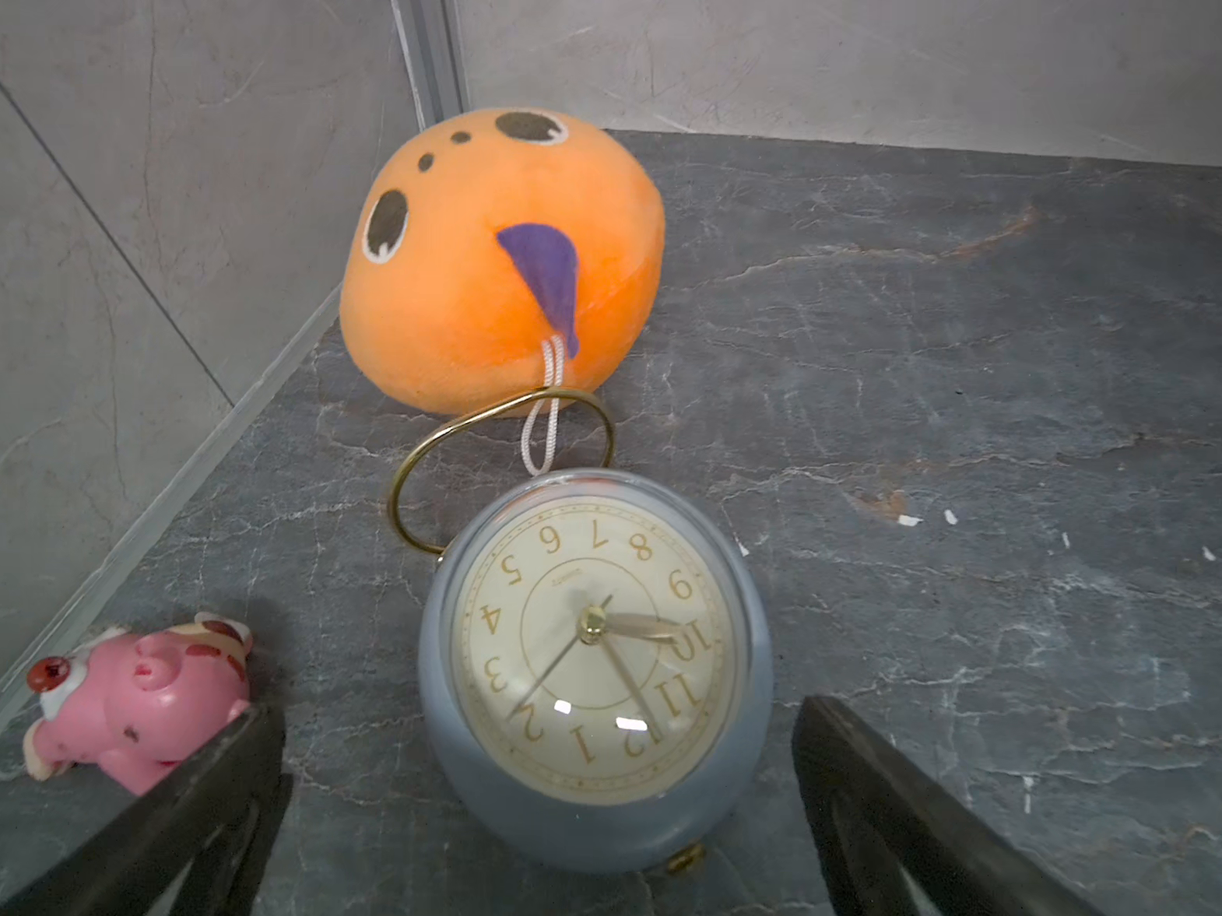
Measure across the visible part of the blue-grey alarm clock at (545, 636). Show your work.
True size: about 8.0 cm
Endpoints: (420, 658), (759, 599)
Apparent size = sqrt((759 - 420)^2 + (658 - 599)^2) = 344 px
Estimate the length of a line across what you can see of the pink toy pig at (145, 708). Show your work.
True size: about 6.5 cm
Endpoints: (29, 729), (250, 690)
Apparent size = sqrt((250 - 29)^2 + (729 - 690)^2) = 224 px
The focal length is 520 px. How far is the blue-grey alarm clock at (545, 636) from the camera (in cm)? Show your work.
Distance from the camera = focal length * true size / apparent size = 520 * 8.0 / 344 = 12.1 cm
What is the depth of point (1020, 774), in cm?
13.6
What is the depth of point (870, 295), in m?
0.25
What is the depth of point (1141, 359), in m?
0.21
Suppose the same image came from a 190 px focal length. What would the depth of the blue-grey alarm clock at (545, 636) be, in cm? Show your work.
Distance from the camera = focal length * true size / apparent size = 190 * 8.0 / 344 = 4.4 cm
